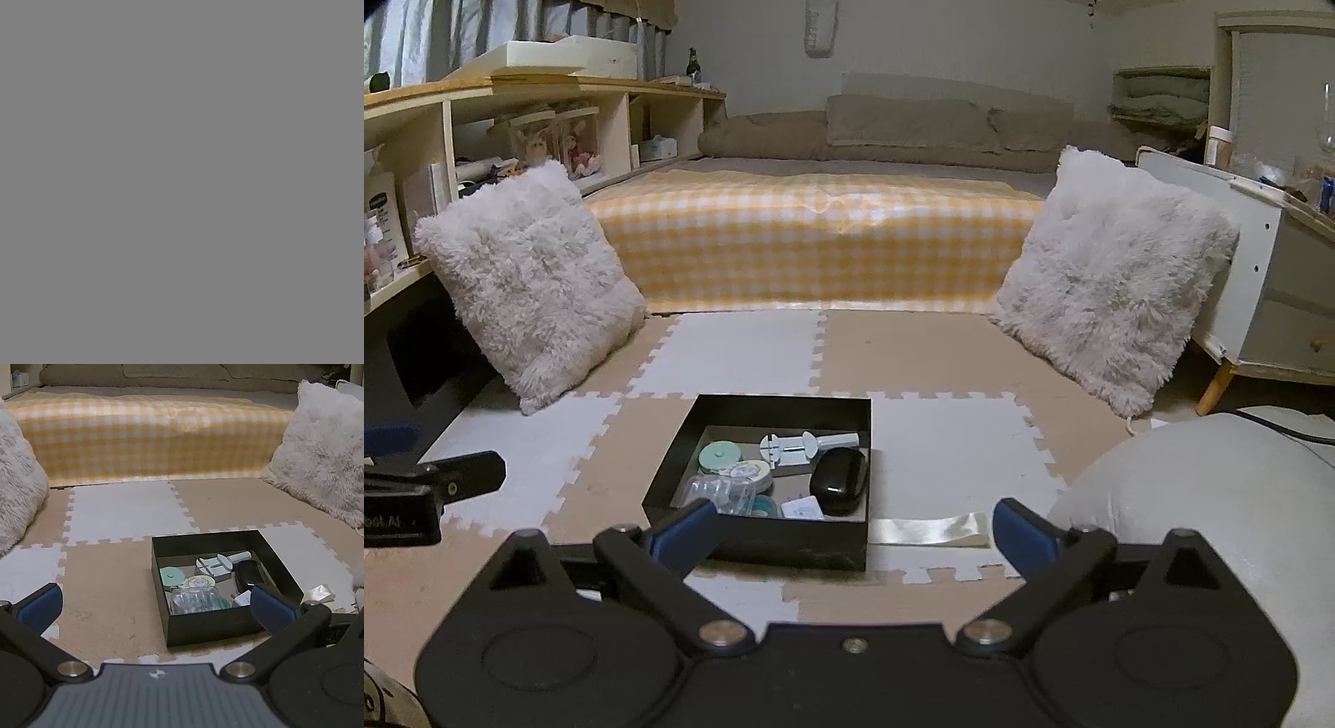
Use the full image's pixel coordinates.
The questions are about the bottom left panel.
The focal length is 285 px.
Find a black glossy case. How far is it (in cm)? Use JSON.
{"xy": [249, 574], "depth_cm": 45.1}
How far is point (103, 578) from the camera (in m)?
0.483
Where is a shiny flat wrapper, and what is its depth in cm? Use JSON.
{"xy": [320, 593], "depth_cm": 42.9}
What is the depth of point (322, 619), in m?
0.080
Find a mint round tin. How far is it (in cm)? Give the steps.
Location: (171, 577)
Opposite edges: (161, 579), (184, 573)
Apparent size = √((184 − 161)² + (579 − 573)²) = 24 px
True size ≈ 4.1 cm
Distance from the camera = focal length × true size ÷ apparent size = 285 × 4.1 ÷ 24 = 48.7 cm
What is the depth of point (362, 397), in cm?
67.4
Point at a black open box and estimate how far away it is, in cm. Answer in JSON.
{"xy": [277, 564], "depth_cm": 42.9}
